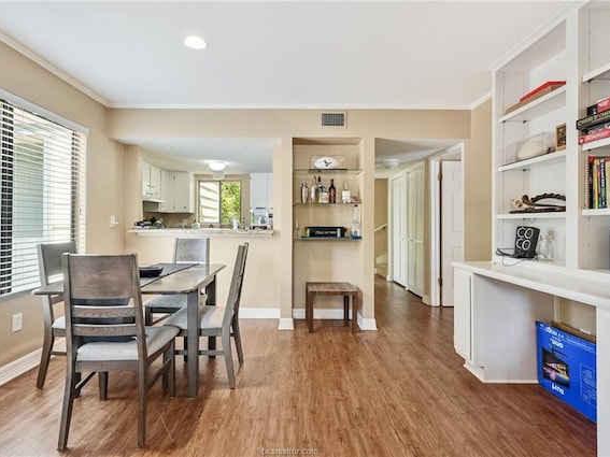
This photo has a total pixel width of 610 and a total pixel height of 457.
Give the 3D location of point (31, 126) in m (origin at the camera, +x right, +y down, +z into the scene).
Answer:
(-2.27, -0.85, 2.47)

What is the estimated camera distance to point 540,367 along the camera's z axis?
2289mm

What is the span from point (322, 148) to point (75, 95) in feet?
8.60

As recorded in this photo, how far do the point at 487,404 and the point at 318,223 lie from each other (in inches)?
94.9

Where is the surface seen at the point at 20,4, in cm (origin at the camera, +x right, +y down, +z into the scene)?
(-177, -139, 185)

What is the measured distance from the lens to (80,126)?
9.69 ft

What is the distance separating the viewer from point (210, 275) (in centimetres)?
225

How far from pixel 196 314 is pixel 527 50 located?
302 centimetres

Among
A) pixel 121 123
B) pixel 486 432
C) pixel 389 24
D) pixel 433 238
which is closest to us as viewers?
pixel 486 432

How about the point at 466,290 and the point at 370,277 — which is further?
the point at 370,277

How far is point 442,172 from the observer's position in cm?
447

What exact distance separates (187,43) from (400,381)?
2935 mm

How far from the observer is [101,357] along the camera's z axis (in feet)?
5.13

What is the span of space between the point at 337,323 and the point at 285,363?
4.11 feet

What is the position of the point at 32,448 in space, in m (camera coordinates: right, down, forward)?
(-1.39, 1.12, 1.51)

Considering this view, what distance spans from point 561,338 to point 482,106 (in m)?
2.43

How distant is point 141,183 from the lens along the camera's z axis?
3.86 metres

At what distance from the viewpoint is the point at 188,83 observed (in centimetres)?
288

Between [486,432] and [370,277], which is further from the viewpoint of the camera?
[370,277]

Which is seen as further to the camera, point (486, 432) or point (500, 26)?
point (500, 26)

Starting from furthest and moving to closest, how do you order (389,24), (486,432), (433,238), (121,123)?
(433,238), (121,123), (389,24), (486,432)

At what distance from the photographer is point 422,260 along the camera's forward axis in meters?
4.88

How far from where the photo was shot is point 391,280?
6.47 meters
